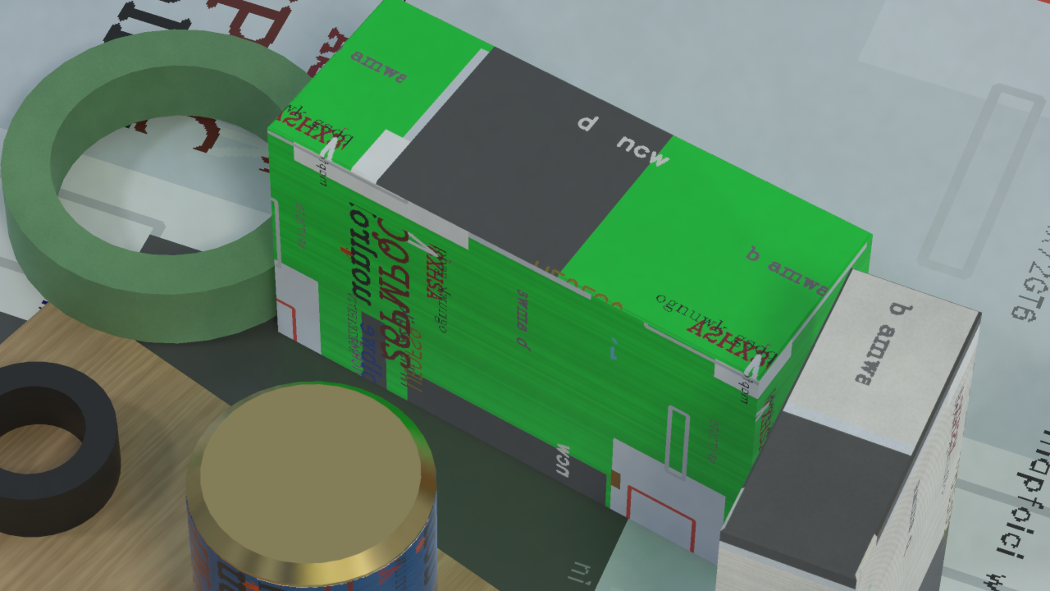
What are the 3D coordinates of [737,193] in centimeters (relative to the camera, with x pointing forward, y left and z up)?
(122.6, -6.0, 2.9)

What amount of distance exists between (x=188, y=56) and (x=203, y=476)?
0.253 meters

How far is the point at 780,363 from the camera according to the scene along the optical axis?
1.196 m

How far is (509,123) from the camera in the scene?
1241mm

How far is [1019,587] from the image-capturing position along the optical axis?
4.138 feet

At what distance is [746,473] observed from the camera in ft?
4.005

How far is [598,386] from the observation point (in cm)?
123.4

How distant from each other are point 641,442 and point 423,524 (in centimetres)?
13.0

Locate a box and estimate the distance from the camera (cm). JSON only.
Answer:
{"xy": [547, 268], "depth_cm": 120.8}

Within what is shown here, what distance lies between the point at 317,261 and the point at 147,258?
5.9 cm

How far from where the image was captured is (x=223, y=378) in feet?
4.281

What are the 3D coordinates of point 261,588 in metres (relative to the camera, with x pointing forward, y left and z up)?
(1.120, 0.068, -0.076)

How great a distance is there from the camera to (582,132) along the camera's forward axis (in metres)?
1.239

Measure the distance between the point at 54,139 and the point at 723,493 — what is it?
0.808 feet

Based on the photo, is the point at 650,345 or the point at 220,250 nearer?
the point at 650,345

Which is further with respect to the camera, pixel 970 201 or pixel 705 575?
pixel 970 201

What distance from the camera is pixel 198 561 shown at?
1140 mm
